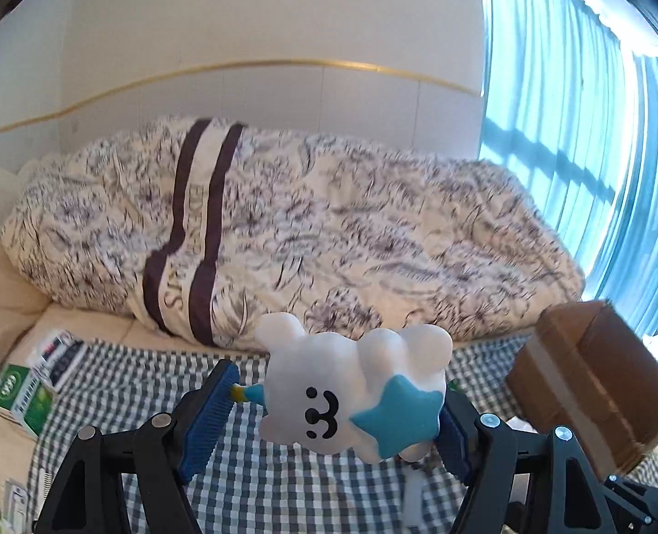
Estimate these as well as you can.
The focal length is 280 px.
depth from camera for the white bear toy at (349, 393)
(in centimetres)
7.3 cm
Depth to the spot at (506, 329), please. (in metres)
0.460 m
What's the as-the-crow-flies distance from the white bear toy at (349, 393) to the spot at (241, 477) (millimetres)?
291 mm
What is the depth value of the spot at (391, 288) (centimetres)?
45.5 cm
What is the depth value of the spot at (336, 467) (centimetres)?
27.1 cm
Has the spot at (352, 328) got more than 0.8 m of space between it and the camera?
no
